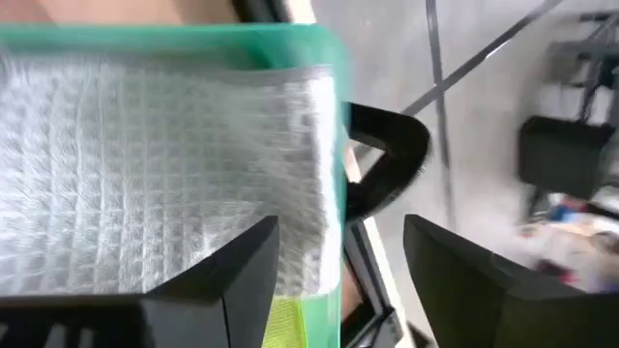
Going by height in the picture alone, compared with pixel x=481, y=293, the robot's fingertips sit higher.
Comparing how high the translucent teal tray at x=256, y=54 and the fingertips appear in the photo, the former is higher.
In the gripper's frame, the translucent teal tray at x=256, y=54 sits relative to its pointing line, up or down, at 5.7 cm up.
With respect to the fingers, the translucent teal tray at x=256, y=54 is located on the left.
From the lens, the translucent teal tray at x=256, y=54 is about 12.3 cm away.
